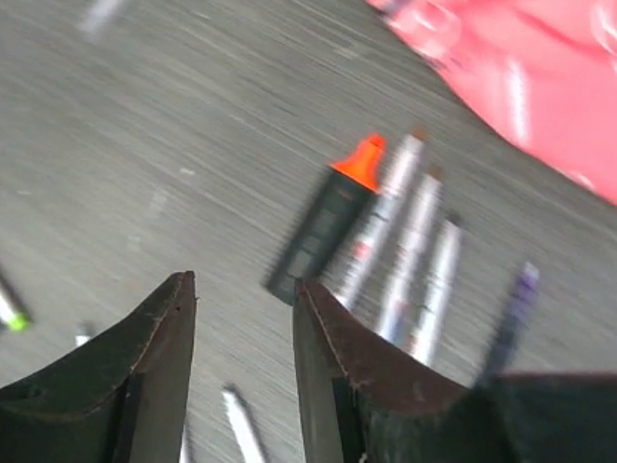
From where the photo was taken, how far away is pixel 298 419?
31.3 cm

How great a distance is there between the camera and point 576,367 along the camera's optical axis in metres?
0.301

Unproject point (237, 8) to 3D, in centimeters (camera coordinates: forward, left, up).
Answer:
(32.3, 4.0, 12.6)

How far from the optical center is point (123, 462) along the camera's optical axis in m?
0.065

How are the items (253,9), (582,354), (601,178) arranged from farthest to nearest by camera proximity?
(253,9), (582,354), (601,178)

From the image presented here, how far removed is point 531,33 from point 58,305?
0.943 feet

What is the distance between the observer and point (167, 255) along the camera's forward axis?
1.060 ft

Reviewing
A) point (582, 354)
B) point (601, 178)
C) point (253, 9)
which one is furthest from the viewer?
point (253, 9)

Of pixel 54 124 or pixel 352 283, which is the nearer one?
pixel 352 283

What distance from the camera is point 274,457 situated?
31.4cm

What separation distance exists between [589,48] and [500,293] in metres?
0.123

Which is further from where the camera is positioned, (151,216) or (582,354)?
(151,216)

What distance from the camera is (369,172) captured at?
0.302 metres

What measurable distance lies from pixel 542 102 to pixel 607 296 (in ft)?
0.341

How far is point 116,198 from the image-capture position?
12.87 inches

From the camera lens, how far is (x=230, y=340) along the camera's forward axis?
318mm

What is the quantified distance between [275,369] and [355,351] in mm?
229

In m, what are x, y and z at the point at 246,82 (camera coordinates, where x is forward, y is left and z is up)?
(0.321, 0.035, 0.084)

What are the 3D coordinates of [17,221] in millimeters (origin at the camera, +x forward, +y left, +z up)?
(333, 175, 6)

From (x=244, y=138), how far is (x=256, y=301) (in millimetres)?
90

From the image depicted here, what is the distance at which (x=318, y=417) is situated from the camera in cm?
8.9

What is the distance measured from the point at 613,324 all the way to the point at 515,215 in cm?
7.0

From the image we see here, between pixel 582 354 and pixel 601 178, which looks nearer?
pixel 601 178
